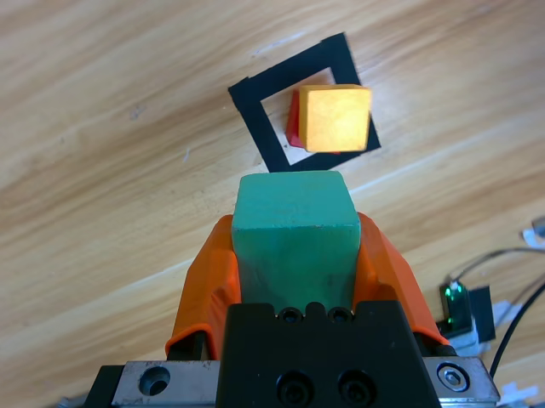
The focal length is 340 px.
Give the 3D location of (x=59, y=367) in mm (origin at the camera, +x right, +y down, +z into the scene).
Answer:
(-251, 191, 392)

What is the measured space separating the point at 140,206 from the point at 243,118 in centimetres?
12.7

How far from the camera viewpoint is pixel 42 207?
1.016 ft

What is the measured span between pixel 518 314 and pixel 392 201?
0.746 feet

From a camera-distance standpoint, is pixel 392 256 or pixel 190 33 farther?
pixel 190 33

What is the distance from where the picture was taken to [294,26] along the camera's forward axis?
0.258m

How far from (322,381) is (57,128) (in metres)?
0.307

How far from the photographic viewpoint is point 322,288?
0.119 metres

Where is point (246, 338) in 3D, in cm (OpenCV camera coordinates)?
(-0.5, 2.9, 7.2)

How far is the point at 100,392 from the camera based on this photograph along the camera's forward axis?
0.239 ft

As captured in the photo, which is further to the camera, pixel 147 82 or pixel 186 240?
pixel 186 240

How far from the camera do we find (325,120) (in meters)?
0.209

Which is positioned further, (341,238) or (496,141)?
(496,141)

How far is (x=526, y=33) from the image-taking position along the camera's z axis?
267 mm

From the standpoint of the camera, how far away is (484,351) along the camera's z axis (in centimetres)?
41.3

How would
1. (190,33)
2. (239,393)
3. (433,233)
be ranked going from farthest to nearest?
1. (433,233)
2. (190,33)
3. (239,393)

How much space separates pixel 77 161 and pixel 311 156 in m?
0.207

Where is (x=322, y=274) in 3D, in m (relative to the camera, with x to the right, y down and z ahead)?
(0.018, 0.024, 0.116)

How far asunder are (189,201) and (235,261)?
21.3cm

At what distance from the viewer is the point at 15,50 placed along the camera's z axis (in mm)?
256

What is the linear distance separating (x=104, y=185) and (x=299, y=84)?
195 mm

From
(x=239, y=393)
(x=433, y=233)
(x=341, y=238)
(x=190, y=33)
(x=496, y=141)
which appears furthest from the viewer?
(x=433, y=233)

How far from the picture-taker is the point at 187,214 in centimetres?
31.9
